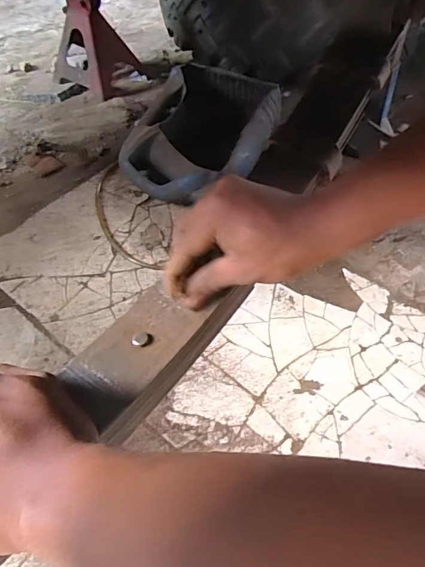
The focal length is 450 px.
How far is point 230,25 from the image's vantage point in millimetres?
1001

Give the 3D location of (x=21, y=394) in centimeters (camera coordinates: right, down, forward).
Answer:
(-11.0, 6.4, 26.2)

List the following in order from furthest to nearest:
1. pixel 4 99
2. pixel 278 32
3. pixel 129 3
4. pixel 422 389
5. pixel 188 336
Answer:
pixel 129 3, pixel 4 99, pixel 278 32, pixel 422 389, pixel 188 336

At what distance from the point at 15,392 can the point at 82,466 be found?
0.081 meters

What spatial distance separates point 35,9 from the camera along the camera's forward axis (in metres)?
1.512

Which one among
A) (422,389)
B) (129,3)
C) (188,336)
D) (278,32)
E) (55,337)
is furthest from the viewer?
(129,3)

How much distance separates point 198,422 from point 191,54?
38.24 inches

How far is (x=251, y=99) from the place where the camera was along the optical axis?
0.895 metres

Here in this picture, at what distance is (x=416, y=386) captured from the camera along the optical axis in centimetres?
59.3

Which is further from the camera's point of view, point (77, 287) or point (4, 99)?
point (4, 99)

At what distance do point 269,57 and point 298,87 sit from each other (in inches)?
4.00

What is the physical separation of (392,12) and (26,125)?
788 millimetres

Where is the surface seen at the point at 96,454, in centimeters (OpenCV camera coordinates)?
(-5.5, 8.0, 21.4)

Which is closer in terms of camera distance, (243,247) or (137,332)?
(243,247)

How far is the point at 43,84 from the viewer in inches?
44.06

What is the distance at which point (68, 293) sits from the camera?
0.706 m

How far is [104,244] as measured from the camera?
2.535ft

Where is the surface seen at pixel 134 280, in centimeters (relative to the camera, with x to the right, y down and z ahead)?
(-12.4, -0.5, 72.4)

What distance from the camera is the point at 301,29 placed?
0.977 meters

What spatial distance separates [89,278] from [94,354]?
1.287ft

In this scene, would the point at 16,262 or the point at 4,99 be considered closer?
the point at 16,262

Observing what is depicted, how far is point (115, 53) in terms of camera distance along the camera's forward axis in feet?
3.430

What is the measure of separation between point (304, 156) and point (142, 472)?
15.00 inches
